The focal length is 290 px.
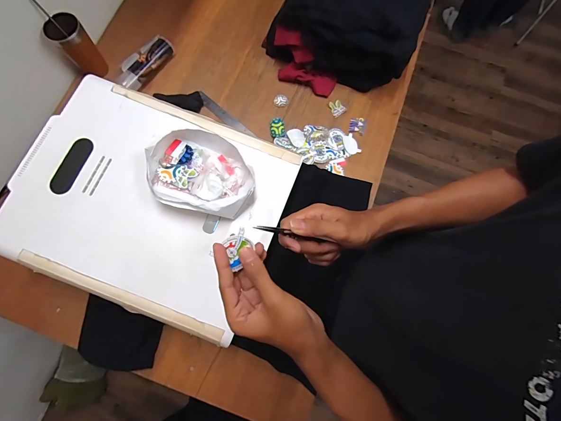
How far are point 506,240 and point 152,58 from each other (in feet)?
2.89

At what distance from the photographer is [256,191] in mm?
580

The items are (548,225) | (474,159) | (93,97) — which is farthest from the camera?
(474,159)

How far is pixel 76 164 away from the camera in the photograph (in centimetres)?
57.7

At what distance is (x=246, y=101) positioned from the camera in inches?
31.93

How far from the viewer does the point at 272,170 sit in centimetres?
59.1

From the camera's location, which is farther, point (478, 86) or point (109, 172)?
point (478, 86)

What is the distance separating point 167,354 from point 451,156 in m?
1.70

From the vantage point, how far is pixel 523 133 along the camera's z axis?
1.70 m

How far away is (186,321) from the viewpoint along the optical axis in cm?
52.3

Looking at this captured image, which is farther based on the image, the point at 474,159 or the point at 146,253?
the point at 474,159

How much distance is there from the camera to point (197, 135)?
0.56m

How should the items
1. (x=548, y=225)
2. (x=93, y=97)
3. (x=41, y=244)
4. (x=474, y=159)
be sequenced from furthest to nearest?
(x=474, y=159)
(x=93, y=97)
(x=41, y=244)
(x=548, y=225)

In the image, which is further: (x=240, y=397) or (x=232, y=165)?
(x=240, y=397)

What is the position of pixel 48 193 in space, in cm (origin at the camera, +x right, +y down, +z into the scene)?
(-44.9, -3.3, 55.9)

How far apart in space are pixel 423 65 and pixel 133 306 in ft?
6.52

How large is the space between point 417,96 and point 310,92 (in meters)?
1.21

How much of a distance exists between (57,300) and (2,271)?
141 millimetres

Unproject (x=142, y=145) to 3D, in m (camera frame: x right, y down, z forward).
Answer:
(-0.280, -0.133, 0.589)

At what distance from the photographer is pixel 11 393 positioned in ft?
4.79

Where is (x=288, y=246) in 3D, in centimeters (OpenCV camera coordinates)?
(0.9, 4.5, 36.0)

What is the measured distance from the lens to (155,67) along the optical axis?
31.37 inches

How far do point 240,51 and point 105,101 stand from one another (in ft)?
1.38
